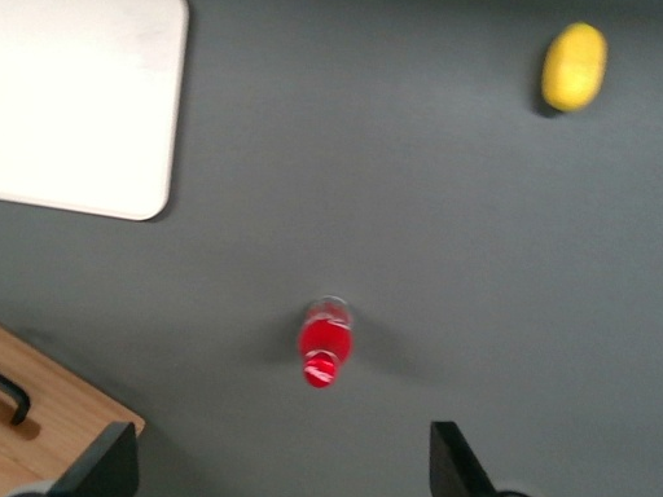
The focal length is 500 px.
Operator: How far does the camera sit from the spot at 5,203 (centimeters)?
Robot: about 59.8 cm
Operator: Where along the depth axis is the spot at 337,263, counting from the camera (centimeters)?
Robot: about 59.9 cm
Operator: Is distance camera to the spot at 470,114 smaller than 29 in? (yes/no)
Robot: yes
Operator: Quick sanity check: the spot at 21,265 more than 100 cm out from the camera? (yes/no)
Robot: no
